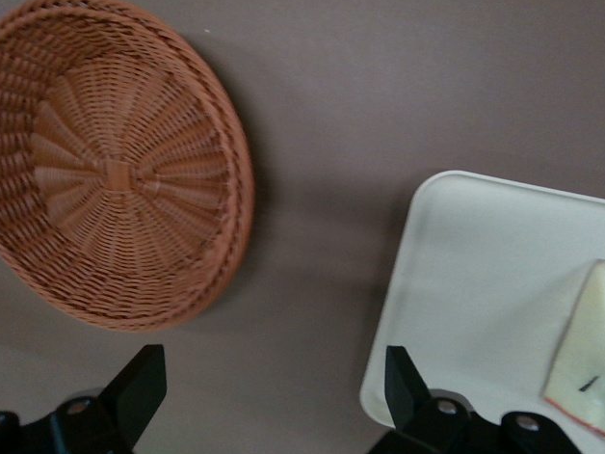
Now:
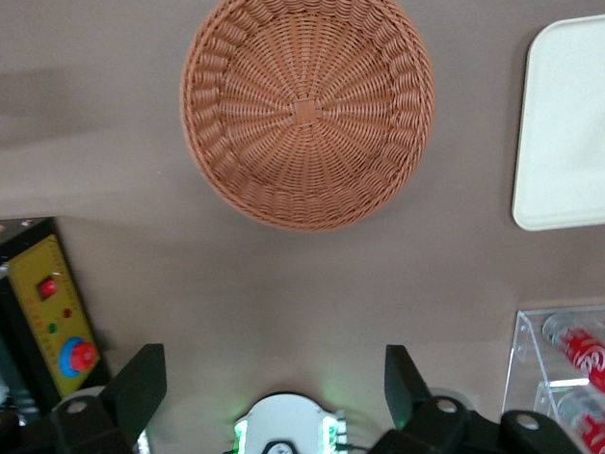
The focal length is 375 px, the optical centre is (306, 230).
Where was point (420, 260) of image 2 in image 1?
[240, 401]
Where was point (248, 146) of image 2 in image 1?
[54, 194]
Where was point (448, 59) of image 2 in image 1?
[310, 170]
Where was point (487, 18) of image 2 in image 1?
[368, 136]
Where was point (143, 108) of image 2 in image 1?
out of view
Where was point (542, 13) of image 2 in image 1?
[442, 152]
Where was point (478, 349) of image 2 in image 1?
out of view
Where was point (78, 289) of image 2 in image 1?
out of view
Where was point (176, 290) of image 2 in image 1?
out of view
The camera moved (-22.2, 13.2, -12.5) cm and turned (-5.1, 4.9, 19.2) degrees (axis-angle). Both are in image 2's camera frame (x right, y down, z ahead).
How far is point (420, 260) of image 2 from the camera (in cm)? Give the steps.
Match in image 1: (240, 401)
Lens distortion: small
Without the rotation = (240, 401) rotated by (5.1, -4.9, -19.2) degrees = (264, 381)
Disparity in x = 264 - 420 = -156 px
Pixels from centre = 264 - 306 = -42 px
Depth = (focal length * move right - pixels from centre * move ahead) / disparity = (375 * (-22.2) - (-42) * (-12.5)) / (-156) = (-8325 - 525) / (-156) = -8850 / (-156) = 56.7 cm
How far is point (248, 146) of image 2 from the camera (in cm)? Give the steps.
Match in image 1: (54, 194)
Lens distortion: small
Without the rotation = (54, 194) rotated by (5.1, -4.9, -19.2) degrees = (1, 254)
Disparity in x = 1 - 248 = -247 px
Pixels from centre = 1 - 306 = -305 px
Depth = (focal length * move right - pixels from centre * move ahead) / disparity = (375 * (-22.2) - (-305) * (-12.5)) / (-247) = (-8325 - 3812.5) / (-247) = -12137.5 / (-247) = 49.1 cm
